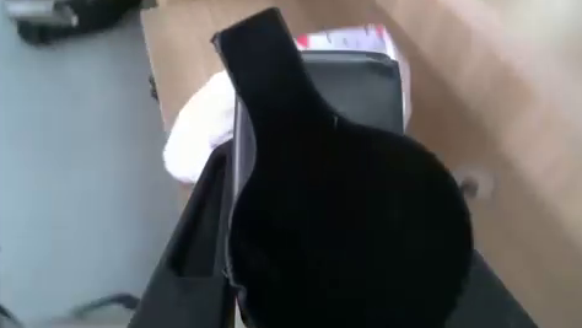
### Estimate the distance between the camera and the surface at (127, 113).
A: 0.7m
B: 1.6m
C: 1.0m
B

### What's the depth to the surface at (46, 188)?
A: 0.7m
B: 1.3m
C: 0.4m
B

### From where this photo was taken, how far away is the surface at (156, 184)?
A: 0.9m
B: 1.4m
B

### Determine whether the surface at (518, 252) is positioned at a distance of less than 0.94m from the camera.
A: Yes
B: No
A

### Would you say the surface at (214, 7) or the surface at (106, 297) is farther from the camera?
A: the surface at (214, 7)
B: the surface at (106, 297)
B

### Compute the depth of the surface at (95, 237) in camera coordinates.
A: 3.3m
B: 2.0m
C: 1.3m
C

